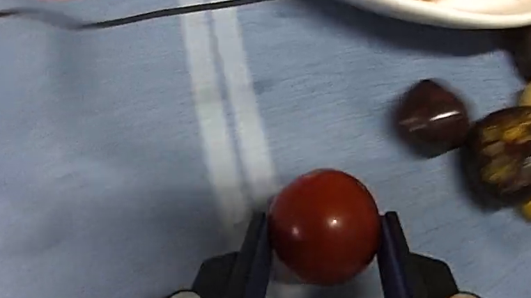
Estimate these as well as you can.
1. To slide the loose fruits toward the red fruit @ (324,225), which way should I push it, right or left, from the camera's view?
(A) left
(B) right
A
2. If the image is read out row by row starting from the top, is the red fruit @ (324,225) reached after the loose fruits?
(A) yes
(B) no
A
3. Looking from the camera, where would a wedge on the loose fruits stop it from drifting sideways into the red fruit @ (324,225), left or right?
(A) right
(B) left
B
